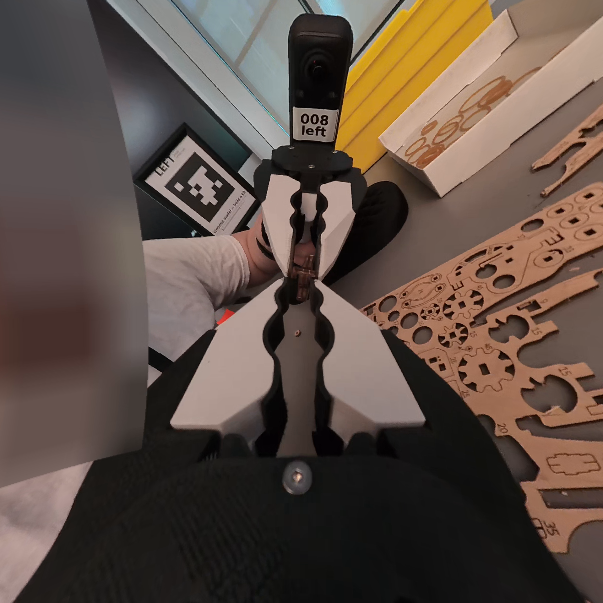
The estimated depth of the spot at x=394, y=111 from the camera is 35.5 cm.
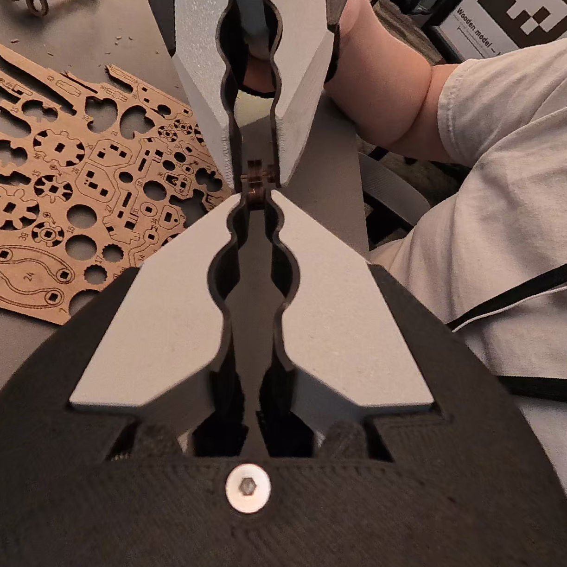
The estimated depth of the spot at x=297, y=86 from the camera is 13.6 cm.
